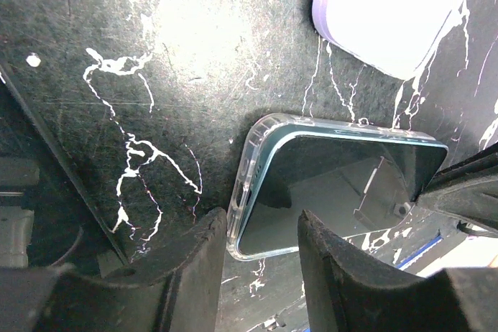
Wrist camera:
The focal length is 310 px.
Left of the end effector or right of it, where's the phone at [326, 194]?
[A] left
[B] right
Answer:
[B] right
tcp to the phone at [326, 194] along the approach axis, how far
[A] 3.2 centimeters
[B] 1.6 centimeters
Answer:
[B] 1.6 centimeters
